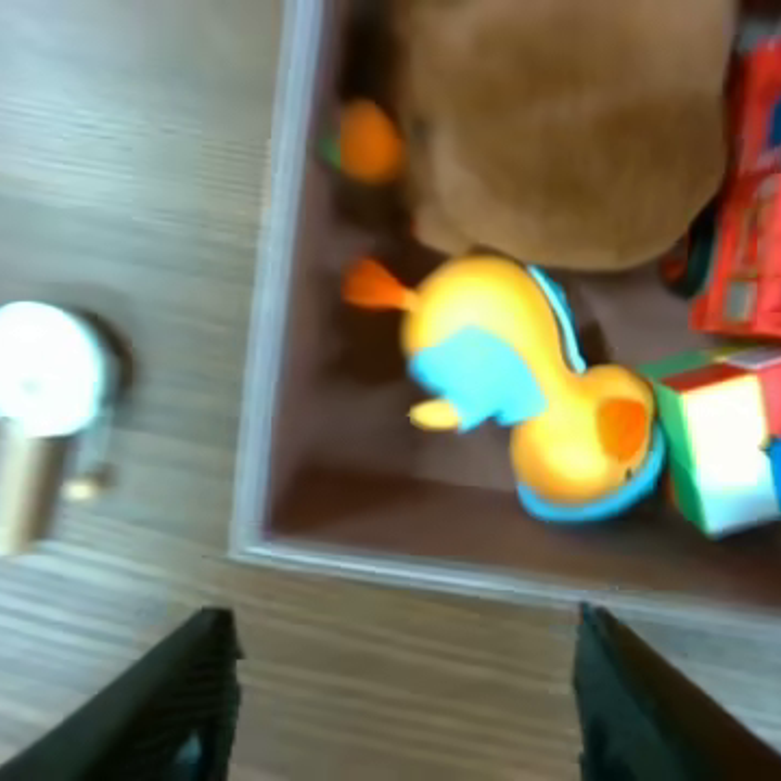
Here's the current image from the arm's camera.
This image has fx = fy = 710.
1. Which horizontal direction does the brown plush take toward the round white cap near <42, 413> in this image, right or left?
left
2. Measured from the gripper's fingertips, which is closer: the yellow duck toy or the colour cube near <758, 441>?
yellow duck toy
3. What vertical direction in the picture is the colour cube near <758, 441> from the brown plush, up or down?
down
4. is the round white cap near <42, 413> farther from the camera than the brown plush or closer? one word please
farther
